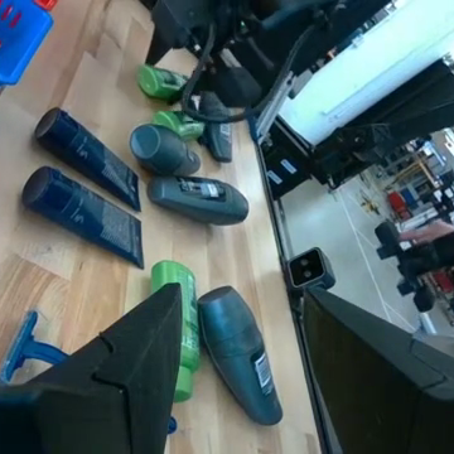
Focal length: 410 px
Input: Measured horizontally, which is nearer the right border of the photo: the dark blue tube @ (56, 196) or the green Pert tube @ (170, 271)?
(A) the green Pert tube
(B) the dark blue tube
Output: A
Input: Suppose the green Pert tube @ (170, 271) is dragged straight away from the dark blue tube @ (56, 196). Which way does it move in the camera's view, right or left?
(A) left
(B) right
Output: B
